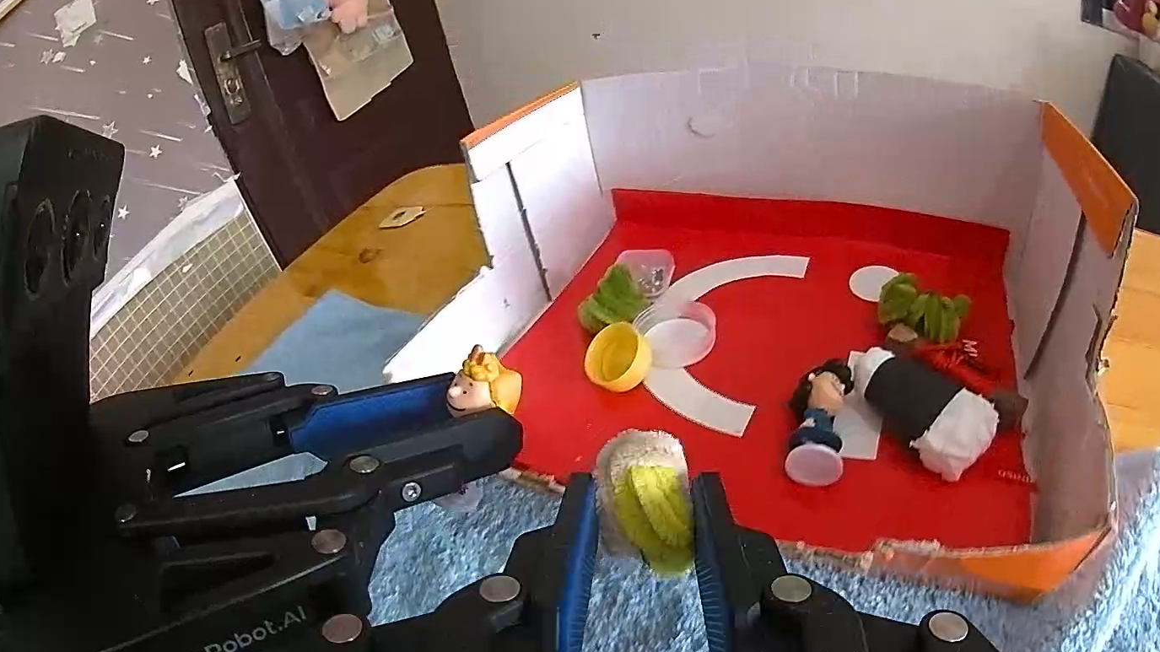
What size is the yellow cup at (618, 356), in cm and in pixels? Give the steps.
Real size ~ 3.0 cm
Opposite edges: (603, 387), (633, 327)
Apparent size = sqrt((633 - 603)**2 + (387 - 327)**2) = 67 px
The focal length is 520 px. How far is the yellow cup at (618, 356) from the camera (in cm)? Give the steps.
Distance from the camera = focal length * real size / apparent size = 520 * 3.0 / 67 = 23.3 cm
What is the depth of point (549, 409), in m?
0.238
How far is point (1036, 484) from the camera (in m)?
0.151
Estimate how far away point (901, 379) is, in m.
0.187
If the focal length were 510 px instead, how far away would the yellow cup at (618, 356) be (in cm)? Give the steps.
Distance from the camera = focal length * real size / apparent size = 510 * 3.0 / 67 = 22.8 cm
